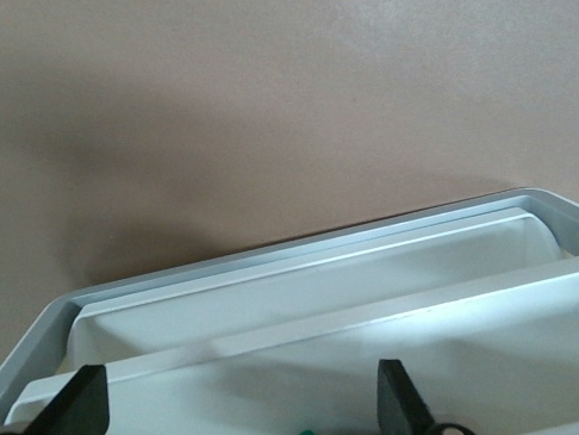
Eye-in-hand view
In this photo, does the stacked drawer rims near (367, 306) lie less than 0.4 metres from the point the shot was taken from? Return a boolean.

true

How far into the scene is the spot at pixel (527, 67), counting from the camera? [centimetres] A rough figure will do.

I'd estimate 24 centimetres.

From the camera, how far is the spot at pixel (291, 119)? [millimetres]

It's 240 millimetres away.

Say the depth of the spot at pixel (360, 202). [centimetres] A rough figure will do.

The depth is 26 centimetres.

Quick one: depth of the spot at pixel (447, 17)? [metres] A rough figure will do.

Looks like 0.23 metres.

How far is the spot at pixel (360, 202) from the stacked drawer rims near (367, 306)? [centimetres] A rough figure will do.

Looks like 9 centimetres.

